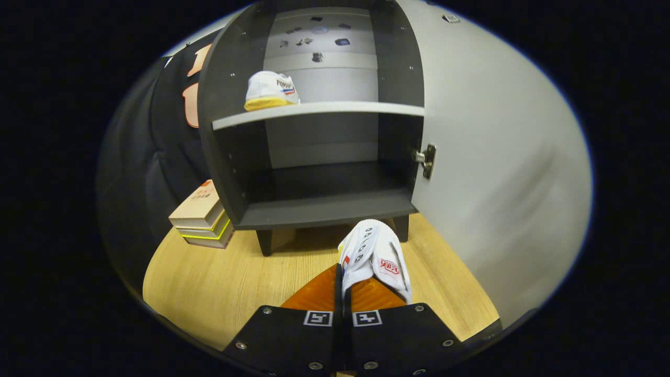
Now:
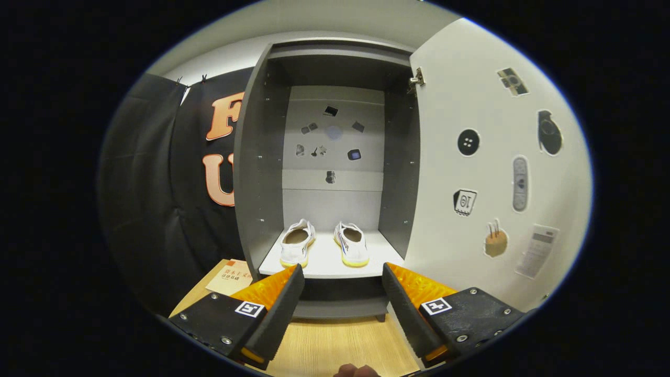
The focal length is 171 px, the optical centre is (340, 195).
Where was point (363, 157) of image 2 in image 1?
[352, 43]
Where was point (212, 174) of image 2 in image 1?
[191, 101]
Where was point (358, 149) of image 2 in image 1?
[347, 38]
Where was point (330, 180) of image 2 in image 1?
[317, 59]
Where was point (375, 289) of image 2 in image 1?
[388, 180]
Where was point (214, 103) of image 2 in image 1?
[197, 52]
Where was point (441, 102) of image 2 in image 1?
out of view
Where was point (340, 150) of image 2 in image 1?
[327, 39]
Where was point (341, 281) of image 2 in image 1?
[339, 175]
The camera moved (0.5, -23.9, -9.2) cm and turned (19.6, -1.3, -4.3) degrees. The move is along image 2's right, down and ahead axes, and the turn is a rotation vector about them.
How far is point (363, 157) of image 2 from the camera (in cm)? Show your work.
In image 1: (352, 43)
Lens distortion: too large to triangulate
Estimated depth ~ 55.6 cm
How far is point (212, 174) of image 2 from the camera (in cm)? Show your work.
In image 1: (191, 101)
Lens distortion: too large to triangulate
Estimated depth ~ 66.0 cm
